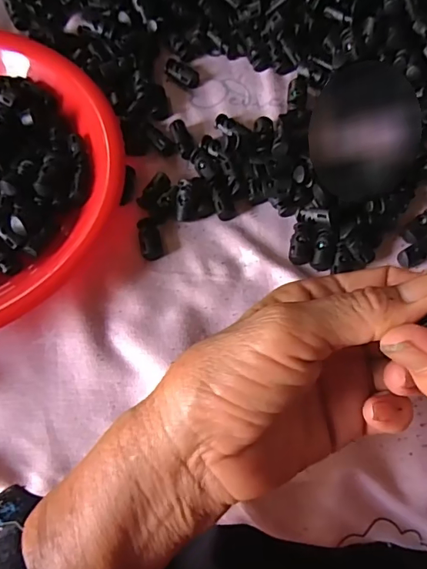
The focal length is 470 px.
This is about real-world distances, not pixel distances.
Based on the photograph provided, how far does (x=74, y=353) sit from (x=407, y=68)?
0.304 meters

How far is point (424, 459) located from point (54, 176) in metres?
0.290

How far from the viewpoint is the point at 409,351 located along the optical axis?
6.12 inches

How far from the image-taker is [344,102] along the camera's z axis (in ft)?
1.136

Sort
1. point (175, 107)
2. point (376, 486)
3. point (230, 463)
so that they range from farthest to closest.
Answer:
point (175, 107) → point (376, 486) → point (230, 463)

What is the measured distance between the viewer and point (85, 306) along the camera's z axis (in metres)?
0.304

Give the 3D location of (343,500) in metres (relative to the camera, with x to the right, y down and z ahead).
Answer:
(0.072, 0.119, 0.245)

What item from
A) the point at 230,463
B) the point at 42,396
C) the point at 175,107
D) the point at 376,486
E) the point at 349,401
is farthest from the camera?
the point at 175,107

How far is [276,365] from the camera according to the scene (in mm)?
161

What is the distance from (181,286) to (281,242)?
7.3 cm

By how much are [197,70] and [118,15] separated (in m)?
0.073

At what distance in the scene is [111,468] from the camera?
0.579 ft

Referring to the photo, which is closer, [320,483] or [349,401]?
[349,401]

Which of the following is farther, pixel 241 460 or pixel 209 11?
pixel 209 11

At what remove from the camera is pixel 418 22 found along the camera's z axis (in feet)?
1.171

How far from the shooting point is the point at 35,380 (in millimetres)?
291

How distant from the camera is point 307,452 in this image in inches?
7.65

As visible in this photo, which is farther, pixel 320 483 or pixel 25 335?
pixel 25 335

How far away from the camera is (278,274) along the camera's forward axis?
308mm

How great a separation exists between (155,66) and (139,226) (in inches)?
5.64

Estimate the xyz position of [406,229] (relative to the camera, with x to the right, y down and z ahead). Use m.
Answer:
(0.129, -0.036, 0.315)

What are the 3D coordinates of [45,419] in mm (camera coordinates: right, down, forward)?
(-99, 81, 278)

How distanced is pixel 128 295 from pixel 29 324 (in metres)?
0.065
